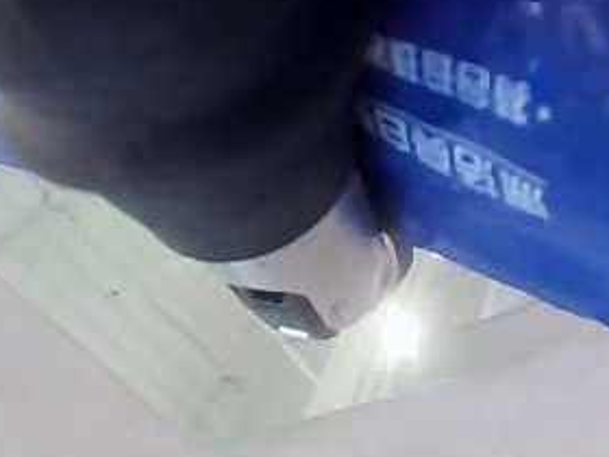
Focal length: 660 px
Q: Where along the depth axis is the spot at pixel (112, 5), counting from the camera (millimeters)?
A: 59 mm.
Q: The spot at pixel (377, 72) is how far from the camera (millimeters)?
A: 83 mm.
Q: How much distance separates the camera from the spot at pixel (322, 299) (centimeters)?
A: 10.9 cm.
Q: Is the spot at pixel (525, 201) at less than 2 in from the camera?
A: No.
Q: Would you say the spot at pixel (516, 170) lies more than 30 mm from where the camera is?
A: Yes.
